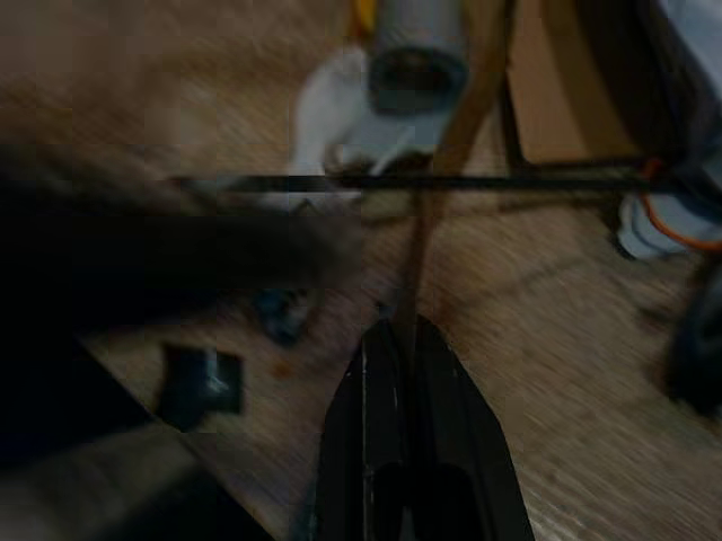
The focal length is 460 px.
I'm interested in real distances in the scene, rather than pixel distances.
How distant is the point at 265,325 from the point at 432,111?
0.083 metres

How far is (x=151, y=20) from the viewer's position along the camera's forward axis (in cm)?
18.8

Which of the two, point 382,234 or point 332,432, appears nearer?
point 332,432

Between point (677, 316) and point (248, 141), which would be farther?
point (248, 141)

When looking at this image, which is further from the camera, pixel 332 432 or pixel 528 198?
pixel 528 198

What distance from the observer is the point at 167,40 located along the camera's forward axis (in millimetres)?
183

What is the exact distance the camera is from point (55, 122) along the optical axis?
178 mm

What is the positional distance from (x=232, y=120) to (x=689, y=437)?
16.7cm

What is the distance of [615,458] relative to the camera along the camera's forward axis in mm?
118

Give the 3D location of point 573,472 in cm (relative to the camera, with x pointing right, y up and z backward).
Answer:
(5.5, -5.4, -11.8)

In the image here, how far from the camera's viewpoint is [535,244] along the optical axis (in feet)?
0.442

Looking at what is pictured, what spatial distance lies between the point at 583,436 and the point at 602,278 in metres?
0.043

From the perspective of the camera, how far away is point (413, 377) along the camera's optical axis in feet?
0.287

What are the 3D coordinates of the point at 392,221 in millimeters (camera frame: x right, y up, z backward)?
(9, 12, -131)

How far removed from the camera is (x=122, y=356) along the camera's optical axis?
145mm

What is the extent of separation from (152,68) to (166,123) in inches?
1.11

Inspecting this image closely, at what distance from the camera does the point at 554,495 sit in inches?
4.59
